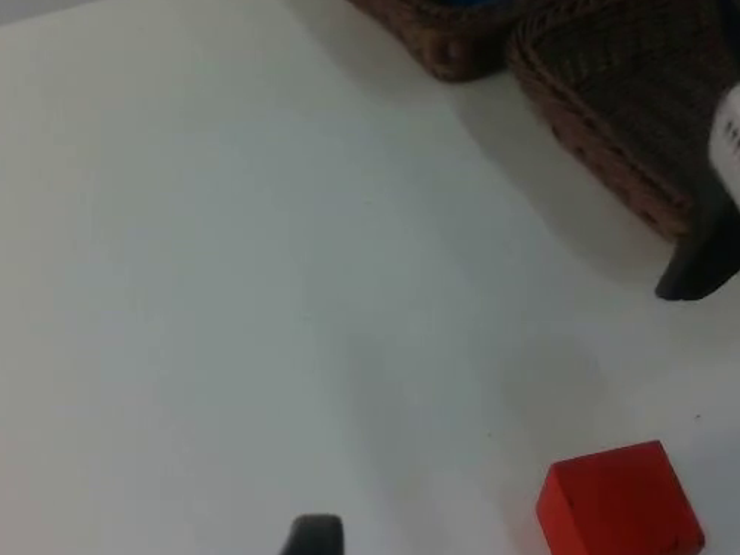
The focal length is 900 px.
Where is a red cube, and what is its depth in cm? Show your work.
Position in the image: (619, 521)
Edge pixels: (547, 540), (688, 505)
Size in pixels = √((688 - 547)² + (540 - 505)²) = 145 px
Real size ≈ 6.5 cm
Distance from the camera = focal length · real size / size in pixels = 900 · 6.5 / 145 = 40.3 cm
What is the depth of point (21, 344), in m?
0.498
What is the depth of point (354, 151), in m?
0.575
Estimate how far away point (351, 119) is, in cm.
59.2
